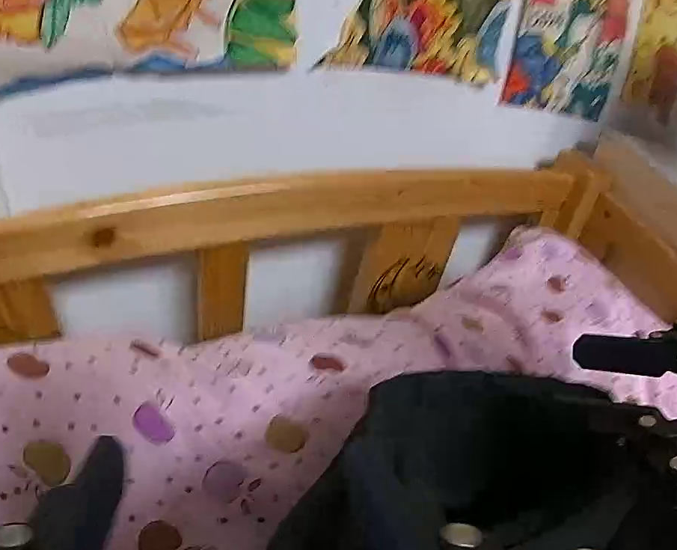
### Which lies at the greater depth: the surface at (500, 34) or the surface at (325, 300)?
The surface at (325, 300) is further away.

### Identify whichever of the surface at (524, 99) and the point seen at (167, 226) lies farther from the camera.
The farther one is the surface at (524, 99).

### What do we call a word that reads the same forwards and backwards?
It is called a palindrome.

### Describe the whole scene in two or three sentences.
A wooden-framed bed stands against a white wall, covered in pink bedding with spots in brown, tan and purple. Colourful pictures hang on the wall above it. A large black item fills the lower part of the view, with dark gripper parts near the edges.

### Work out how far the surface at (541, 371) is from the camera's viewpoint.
Around 0.298 m.

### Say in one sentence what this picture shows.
It shows a bed with pink patterned bedding and a wooden rail, with a dark object in the foreground.

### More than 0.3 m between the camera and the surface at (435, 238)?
yes

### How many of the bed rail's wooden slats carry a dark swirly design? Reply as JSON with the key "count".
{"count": 1}

